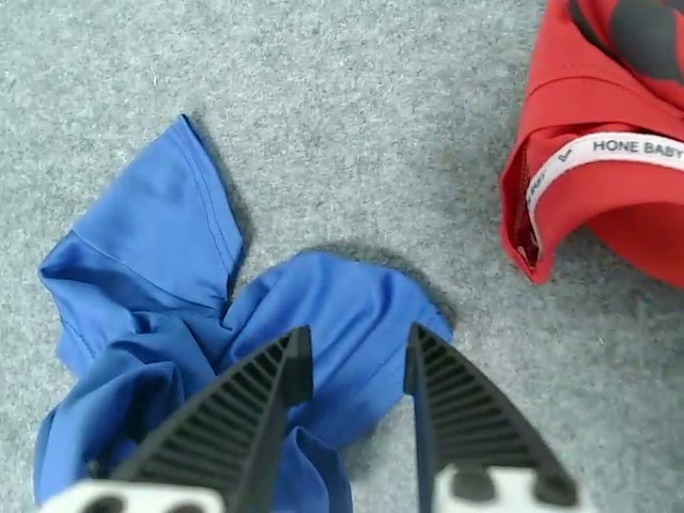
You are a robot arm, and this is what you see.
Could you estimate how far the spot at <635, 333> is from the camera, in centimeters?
22.2 cm
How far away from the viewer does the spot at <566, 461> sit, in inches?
8.9 in
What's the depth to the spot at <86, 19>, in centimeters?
32.3 cm
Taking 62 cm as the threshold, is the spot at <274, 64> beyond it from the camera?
nope
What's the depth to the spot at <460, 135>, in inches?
9.8 in
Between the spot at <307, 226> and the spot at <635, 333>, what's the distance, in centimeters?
16.9 cm
